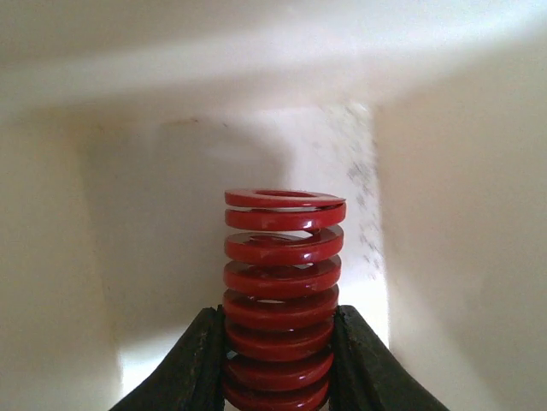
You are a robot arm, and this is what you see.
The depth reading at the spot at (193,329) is 0.073 metres.
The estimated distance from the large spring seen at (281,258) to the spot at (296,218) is 0.010 metres.
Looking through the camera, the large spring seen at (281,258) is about 0.080 metres away.
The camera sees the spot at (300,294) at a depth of 0.081 metres.
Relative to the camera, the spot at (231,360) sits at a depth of 0.079 metres.
